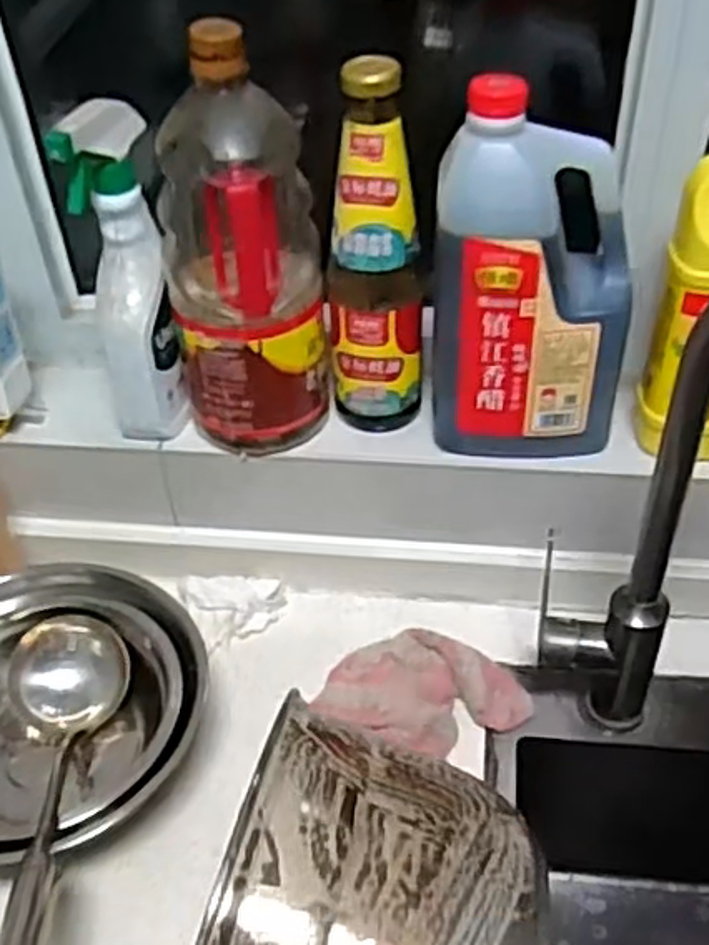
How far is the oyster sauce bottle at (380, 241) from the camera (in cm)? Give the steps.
Opposite edges: (376, 53), (376, 431)
Real size ~ 27.1 cm
Size in the image = 431 - 53 = 378 px
Focal length ~ 980 px
Distance = focal length * real size / size in the image = 980 * 27.1 / 378 = 70.3 cm
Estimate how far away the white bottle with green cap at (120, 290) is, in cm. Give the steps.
Opposite edges: (88, 102), (171, 440)
Real size ~ 25.1 cm
Size in the image = sqrt((171 - 88)**2 + (440 - 102)**2) = 348 px
Distance = focal length * real size / size in the image = 980 * 25.1 / 348 = 70.7 cm
